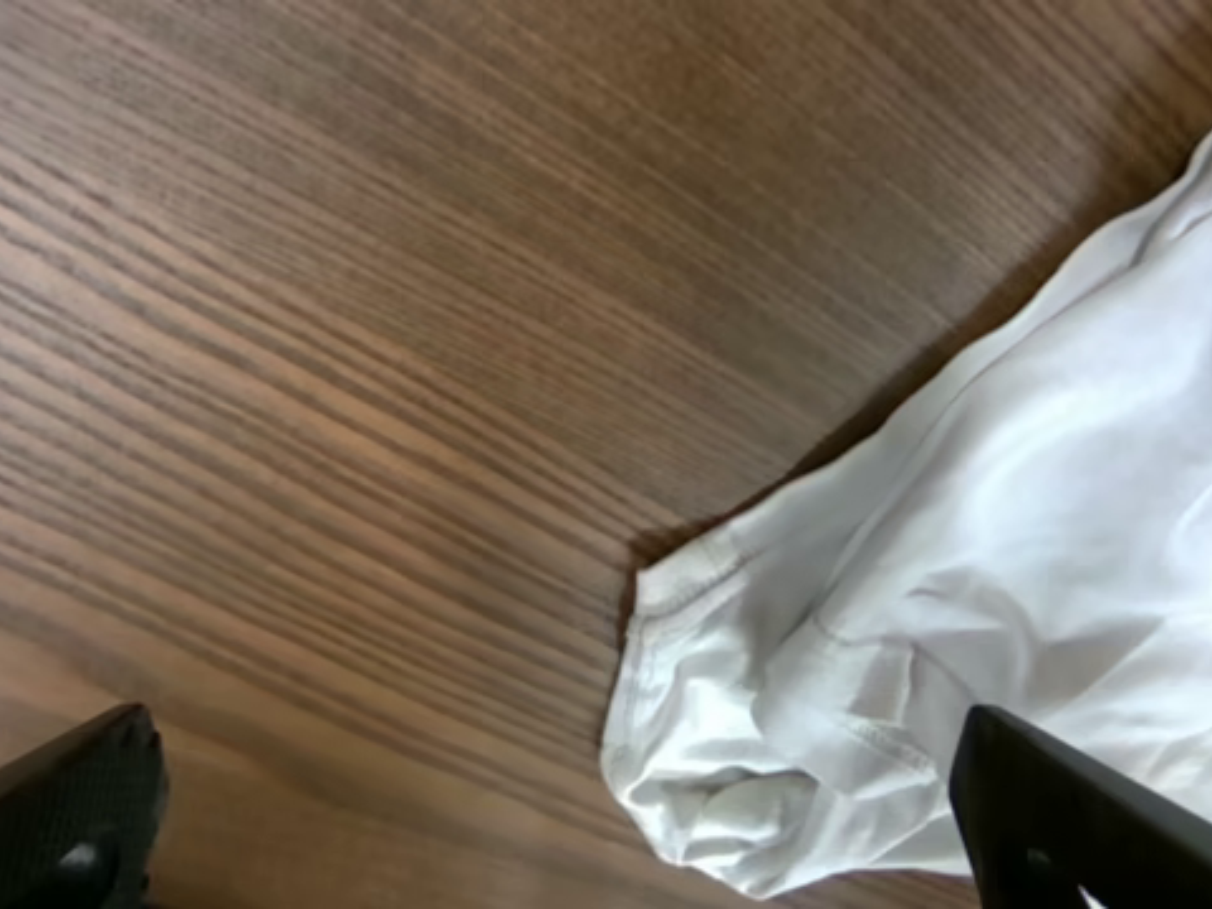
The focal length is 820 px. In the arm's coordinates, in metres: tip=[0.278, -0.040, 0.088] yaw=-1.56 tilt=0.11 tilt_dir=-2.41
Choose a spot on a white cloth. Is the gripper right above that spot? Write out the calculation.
White cloth: pixel (1076, 554)
Where the gripper would land: (529, 375)
Offset right in the image ≈ 0.141 m
Offset up in the image ≈ -0.051 m
Image right, in the arm's axes = (cos(yaw), sin(yaw)) = (cos(-1.56), sin(-1.56)) = (0.011, -1.000)
Image up, in the arm's axes = (-sin(yaw), cos(yaw)) = (1.000, 0.011)
Move = offset right × image right + offset up × image up = 0.141 × (0.011, -1.000) + (-0.051) × (1.000, 0.011) = (-0.049, -0.142) m
Target = tip + move = (0.278, -0.040) + (-0.049, -0.142) = (0.229, -0.182) m
Distance to move = √((-0.049)² + (-0.142)²) = 0.150 m
Lined up (within 0.02 m)? 0.150 ≥ 0.02, so no
